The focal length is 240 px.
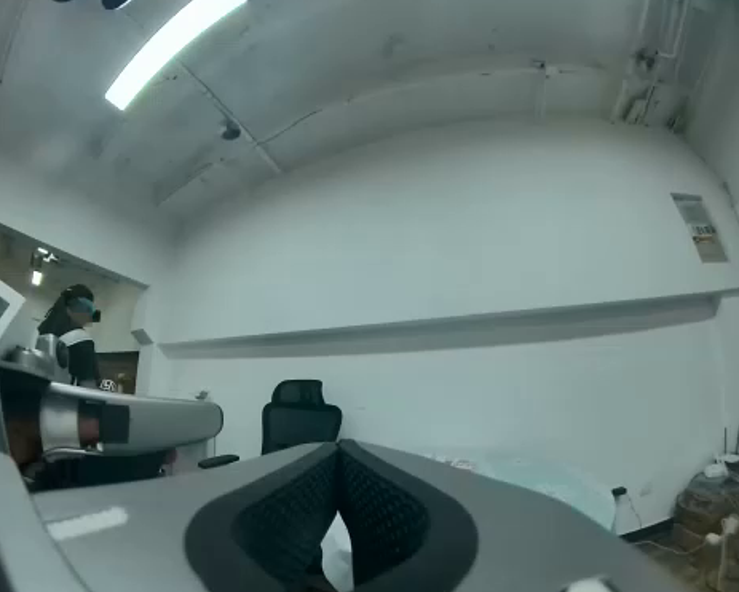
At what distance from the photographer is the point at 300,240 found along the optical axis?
180.2 centimetres

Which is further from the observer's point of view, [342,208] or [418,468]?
[342,208]

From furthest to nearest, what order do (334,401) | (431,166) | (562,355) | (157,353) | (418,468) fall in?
(157,353) > (431,166) > (334,401) > (562,355) > (418,468)

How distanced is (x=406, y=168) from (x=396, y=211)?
1.323 ft

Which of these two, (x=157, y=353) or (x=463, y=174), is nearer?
(x=463, y=174)

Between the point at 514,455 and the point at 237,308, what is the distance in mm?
2115

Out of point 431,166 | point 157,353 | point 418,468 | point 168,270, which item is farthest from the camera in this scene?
point 168,270

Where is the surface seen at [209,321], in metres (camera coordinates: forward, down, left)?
(1.873, 0.198, 1.421)

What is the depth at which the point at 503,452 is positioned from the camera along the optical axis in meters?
1.021

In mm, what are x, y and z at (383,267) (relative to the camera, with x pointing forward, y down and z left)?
(1501, -178, -89)

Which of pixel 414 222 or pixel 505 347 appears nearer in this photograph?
pixel 505 347

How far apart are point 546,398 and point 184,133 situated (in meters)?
3.535

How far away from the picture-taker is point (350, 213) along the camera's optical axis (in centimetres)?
173.5

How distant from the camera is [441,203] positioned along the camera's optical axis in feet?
5.024

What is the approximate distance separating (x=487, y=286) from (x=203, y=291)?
2379 mm

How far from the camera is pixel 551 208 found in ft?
4.257

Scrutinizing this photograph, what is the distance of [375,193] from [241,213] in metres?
1.424

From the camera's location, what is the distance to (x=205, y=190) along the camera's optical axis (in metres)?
2.312

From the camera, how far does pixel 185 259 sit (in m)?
2.365

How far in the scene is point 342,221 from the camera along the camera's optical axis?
5.684ft

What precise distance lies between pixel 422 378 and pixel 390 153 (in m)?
1.686

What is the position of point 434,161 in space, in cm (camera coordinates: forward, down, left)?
(166.9, -97.7, -48.3)

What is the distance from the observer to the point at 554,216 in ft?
4.188
